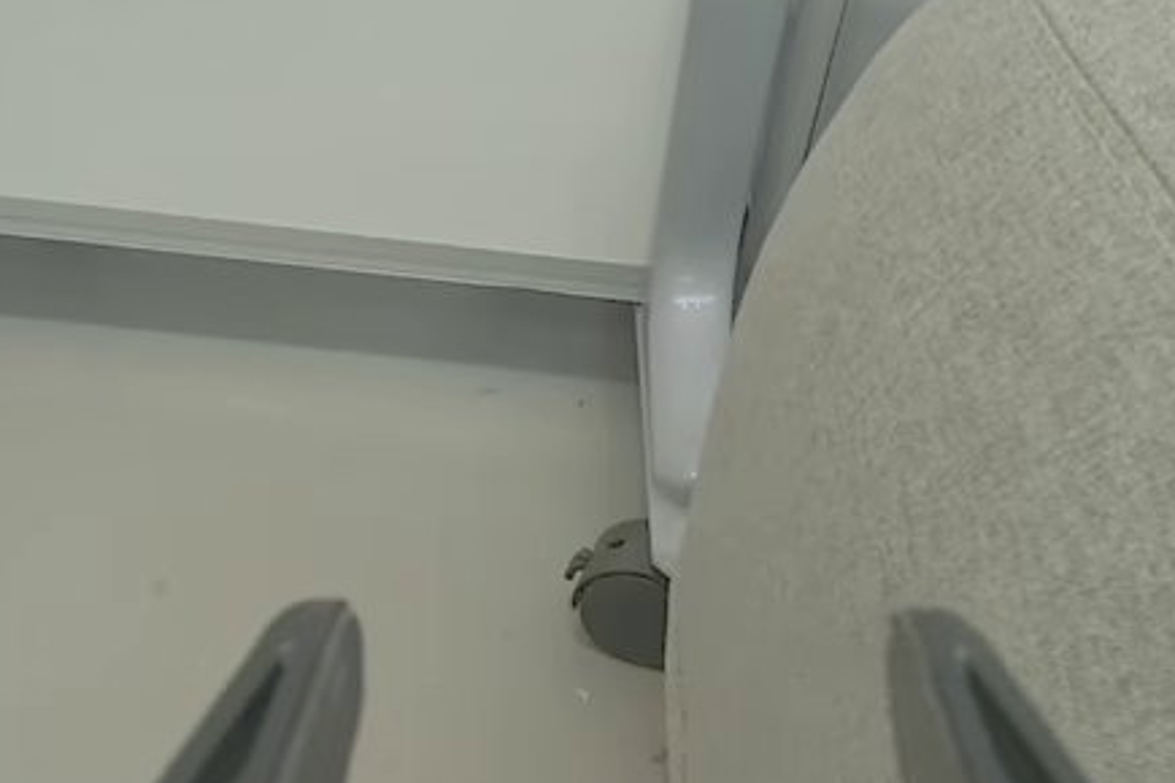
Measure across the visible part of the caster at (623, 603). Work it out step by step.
True span ≈ 5.6 cm
Edge pixels: (599, 540), (648, 666)
Apparent span = √((648 - 599)² + (666 - 540)²) = 135 px
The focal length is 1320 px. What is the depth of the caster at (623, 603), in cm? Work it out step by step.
Distance from the camera = focal length × true span / apparent span = 1320 × 5.6 / 135 = 54.8 cm
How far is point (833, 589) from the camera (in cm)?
23.0
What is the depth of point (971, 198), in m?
0.24
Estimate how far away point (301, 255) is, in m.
0.65
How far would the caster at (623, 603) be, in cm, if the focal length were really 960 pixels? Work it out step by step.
Distance from the camera = focal length × true span / apparent span = 960 × 5.6 / 135 = 39.8 cm
